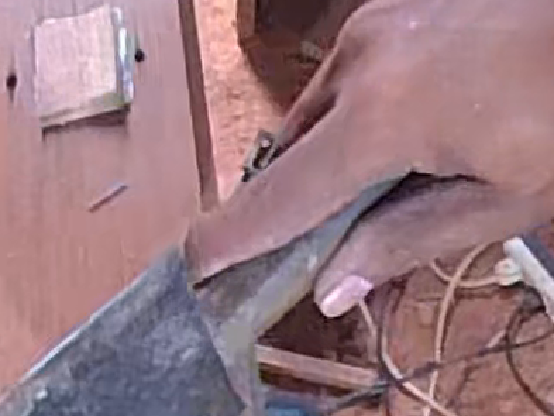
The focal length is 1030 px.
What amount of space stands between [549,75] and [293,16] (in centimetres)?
135.9

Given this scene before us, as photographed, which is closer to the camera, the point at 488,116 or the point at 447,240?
the point at 488,116

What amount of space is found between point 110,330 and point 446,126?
0.352 feet

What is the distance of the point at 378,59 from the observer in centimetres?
29.4

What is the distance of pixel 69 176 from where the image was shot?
0.46 m

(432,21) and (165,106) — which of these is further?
(165,106)

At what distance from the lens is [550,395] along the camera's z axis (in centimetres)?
127.5

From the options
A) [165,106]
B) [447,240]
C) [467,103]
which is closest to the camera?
[467,103]

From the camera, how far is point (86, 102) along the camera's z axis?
1.536 ft

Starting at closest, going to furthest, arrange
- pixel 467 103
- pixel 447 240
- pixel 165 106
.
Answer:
pixel 467 103
pixel 447 240
pixel 165 106

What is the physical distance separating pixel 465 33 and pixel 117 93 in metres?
0.22

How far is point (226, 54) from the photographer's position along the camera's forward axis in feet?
5.31

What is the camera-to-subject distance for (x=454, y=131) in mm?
288

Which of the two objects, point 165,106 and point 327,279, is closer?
point 327,279

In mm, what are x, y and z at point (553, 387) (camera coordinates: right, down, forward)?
(342, 222, 1276)

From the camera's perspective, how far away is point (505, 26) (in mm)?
287

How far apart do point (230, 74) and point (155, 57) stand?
112.5cm

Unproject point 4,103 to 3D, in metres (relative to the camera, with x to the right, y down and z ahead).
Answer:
(-0.127, -0.049, 0.480)

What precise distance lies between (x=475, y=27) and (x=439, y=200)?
2.13 inches

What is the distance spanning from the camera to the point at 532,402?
1277 millimetres

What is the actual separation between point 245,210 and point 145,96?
0.17 metres

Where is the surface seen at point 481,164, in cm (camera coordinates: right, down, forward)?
(5.8, -1.2, 29.3)

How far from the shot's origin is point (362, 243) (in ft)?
1.05
